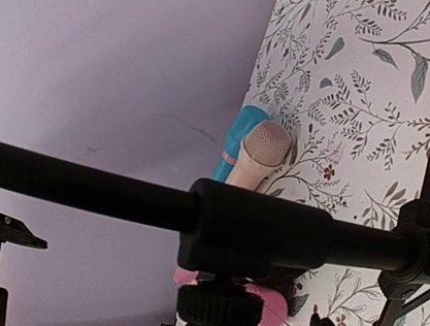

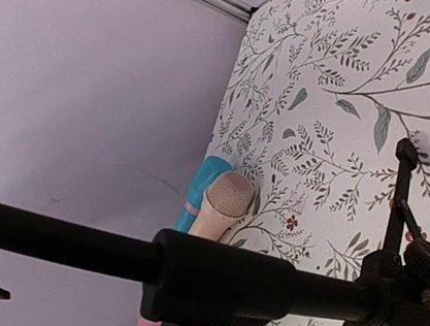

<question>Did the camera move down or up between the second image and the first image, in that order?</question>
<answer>Down.</answer>
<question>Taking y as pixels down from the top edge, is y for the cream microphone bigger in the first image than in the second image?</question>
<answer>No.</answer>
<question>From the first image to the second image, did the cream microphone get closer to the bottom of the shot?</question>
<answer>Yes.</answer>
